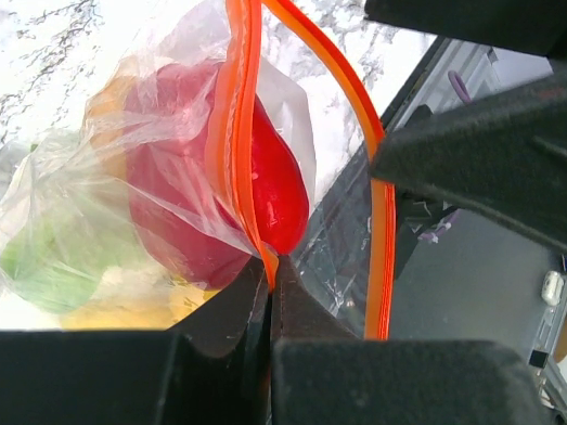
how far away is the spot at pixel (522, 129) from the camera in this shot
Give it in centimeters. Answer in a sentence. Seen from the camera, the spot at pixel (522, 129) lies at a depth of 8.6 centimeters.
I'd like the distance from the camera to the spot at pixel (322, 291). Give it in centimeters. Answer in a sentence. The estimated depth of the spot at pixel (322, 291) from the camera is 45.5 centimeters.
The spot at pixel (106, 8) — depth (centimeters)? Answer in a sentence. The estimated depth of the spot at pixel (106, 8) from the camera is 33.0 centimeters.
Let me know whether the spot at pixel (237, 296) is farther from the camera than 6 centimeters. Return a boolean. True
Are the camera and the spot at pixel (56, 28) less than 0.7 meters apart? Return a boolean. True
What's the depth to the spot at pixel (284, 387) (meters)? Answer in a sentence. From the viewpoint of this photo, the spot at pixel (284, 387) is 0.031 meters away.
